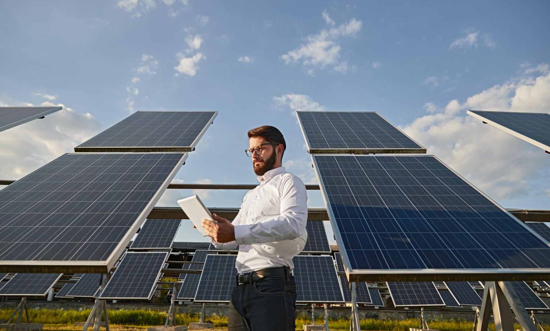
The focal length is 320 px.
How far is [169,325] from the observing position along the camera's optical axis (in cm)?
1047

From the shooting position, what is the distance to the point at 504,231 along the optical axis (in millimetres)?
4866

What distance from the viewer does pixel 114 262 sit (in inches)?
171

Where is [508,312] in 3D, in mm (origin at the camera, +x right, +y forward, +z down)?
(3228, 4454, 2029)

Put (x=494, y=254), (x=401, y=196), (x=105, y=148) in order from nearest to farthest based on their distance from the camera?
(x=494, y=254) → (x=401, y=196) → (x=105, y=148)

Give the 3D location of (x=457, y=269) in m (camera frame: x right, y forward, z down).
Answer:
(2.25, 3.98, 1.28)

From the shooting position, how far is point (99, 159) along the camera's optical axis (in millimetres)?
7778

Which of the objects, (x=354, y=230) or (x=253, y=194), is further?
(x=354, y=230)

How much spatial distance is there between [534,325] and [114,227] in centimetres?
592

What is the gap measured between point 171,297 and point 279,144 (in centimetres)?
1669

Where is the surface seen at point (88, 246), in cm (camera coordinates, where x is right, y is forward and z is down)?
(-260, 455, 112)

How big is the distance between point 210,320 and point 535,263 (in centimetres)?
1193

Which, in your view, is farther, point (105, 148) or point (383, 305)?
point (383, 305)

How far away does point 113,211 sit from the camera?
5476mm

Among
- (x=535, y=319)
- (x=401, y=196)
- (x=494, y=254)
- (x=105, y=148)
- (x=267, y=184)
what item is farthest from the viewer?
(x=535, y=319)

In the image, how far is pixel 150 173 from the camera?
21.9ft

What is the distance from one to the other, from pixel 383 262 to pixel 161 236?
1136 cm

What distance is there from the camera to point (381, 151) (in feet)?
25.9

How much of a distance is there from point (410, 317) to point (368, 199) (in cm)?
1107

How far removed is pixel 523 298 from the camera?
10718 mm

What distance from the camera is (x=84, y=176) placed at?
6.87 meters

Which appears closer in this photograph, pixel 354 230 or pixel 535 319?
pixel 354 230

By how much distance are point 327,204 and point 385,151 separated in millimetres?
3152
